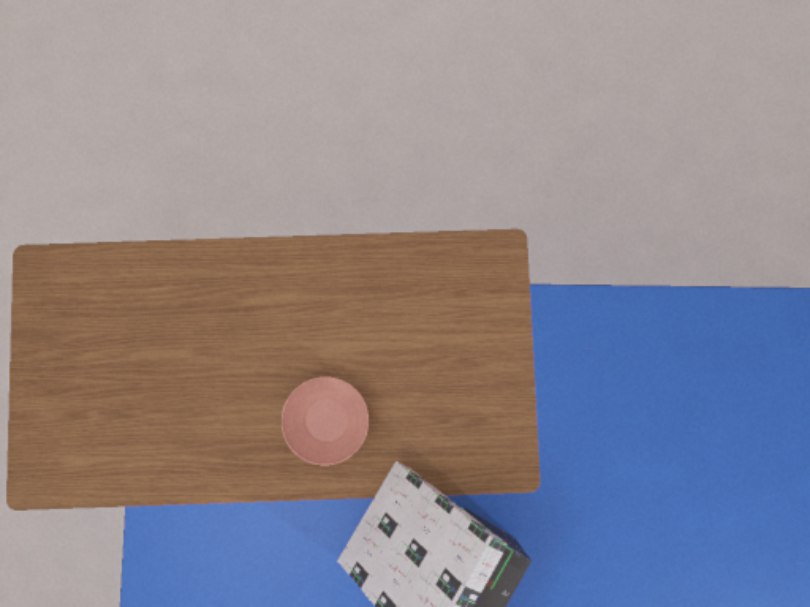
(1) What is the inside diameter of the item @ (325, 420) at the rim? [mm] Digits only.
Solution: 102
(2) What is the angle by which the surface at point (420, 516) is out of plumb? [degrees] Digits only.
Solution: 35
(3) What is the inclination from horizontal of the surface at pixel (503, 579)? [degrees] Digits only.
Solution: 0
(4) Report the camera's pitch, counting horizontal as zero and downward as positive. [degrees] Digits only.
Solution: 84
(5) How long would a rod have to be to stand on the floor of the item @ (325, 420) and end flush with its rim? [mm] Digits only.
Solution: 24
